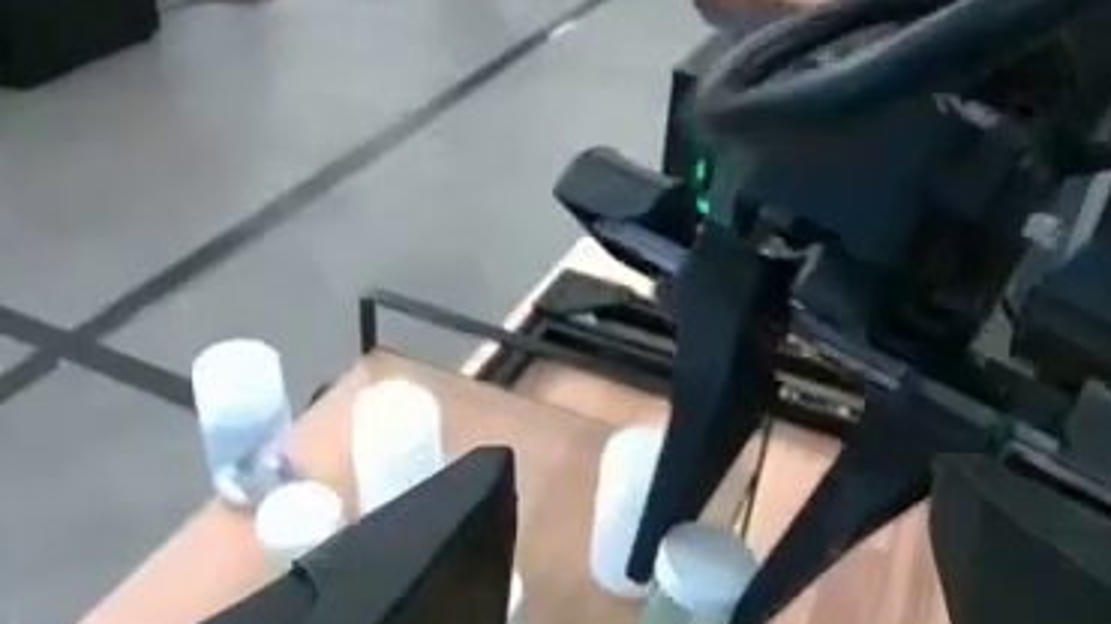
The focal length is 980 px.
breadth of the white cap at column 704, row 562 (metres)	0.021
